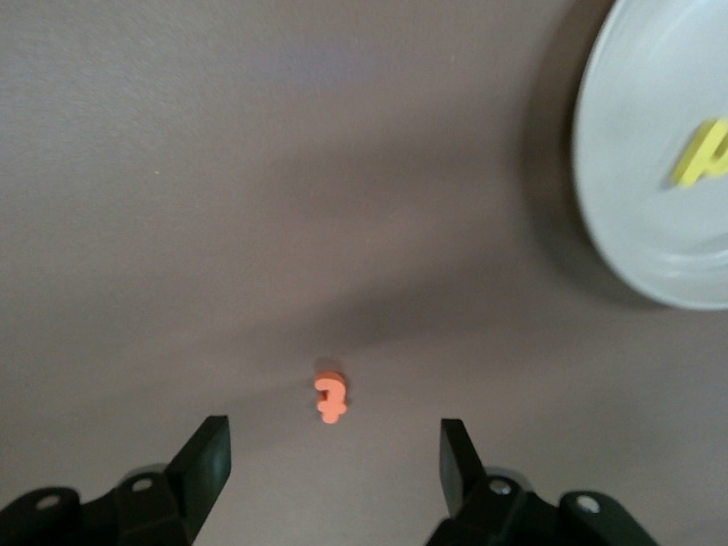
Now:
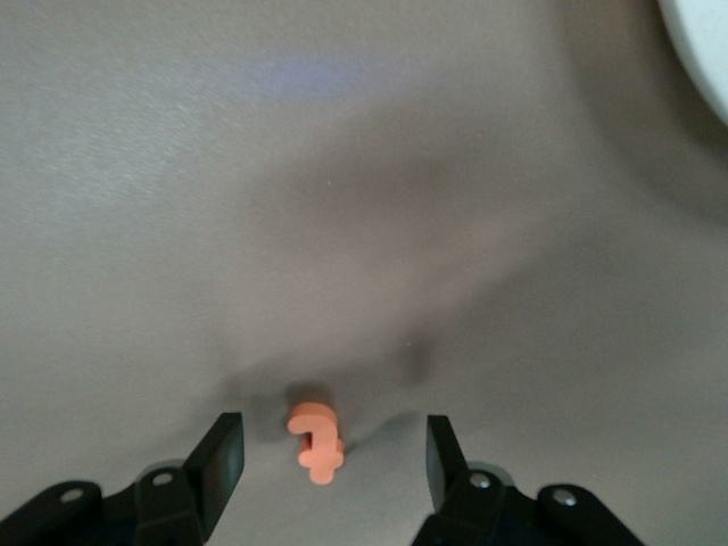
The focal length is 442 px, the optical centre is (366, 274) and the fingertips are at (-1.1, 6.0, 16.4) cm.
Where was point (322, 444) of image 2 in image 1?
[334, 397]
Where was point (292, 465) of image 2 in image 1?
[310, 409]
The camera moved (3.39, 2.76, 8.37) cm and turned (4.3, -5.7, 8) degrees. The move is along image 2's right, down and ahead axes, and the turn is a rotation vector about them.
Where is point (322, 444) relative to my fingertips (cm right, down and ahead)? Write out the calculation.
Same point in image 1: (334, 397)
Lens distortion: small
Corrected for the turn = (334, 397) rotated by (-4.3, 5.7, -8) degrees = (398, 434)
Parallax in x = 398 - 322 = 76 px
Pixels from centre = 398 - 366 = 32 px
Depth = (focal length * move right - pixels from centre * move ahead) / parallax = (442 * 3.39 - 32 * 8.37) / 76 = (1498.38 - 267.84) / 76 = 1230.54 / 76 = 16.2 cm
Right of the camera = (x - centre x) * depth / focal length = (322 - 366) * 16.2 / 442 = -1.6 cm
Down from the camera = (y - centre y) * depth / focal length = (444 - 274) * 16.2 / 442 = 6.2 cm
From the fingertips = (right, down, depth) - fingertips = (-1.6, 6.2, 16.2) - (-1.1, 6.0, 16.4) = (-0.5, 0.2, -0.2) cm
If I closed now, would that point be between the fingertips? yes
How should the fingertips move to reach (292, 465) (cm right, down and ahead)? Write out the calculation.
Same point in image 1: (310, 409)
Lens distortion: small
Corrected for the turn = (310, 409) rotated by (-4.3, 5.7, -8) degrees = (375, 449)
Parallax in x = 375 - 292 = 83 px
Pixels from centre = 375 - 366 = 9 px
Depth = (focal length * move right - pixels from centre * move ahead) / parallax = (442 * 3.39 - 9 * 8.37) / 83 = (1498.38 - 75.33) / 83 = 1423.05 / 83 = 17.1 cm
Right of the camera = (x - centre x) * depth / focal length = (292 - 366) * 17.1 / 442 = -2.9 cm
Down from the camera = (y - centre y) * depth / focal length = (465 - 274) * 17.1 / 442 = 7.4 cm
From the fingertips = (right, down, depth) - fingertips = (-2.9, 7.4, 17.1) - (-1.1, 6.0, 16.4) = (-1.8, 1.4, 0.7) cm
If I closed now, would that point be between the fingertips? maybe
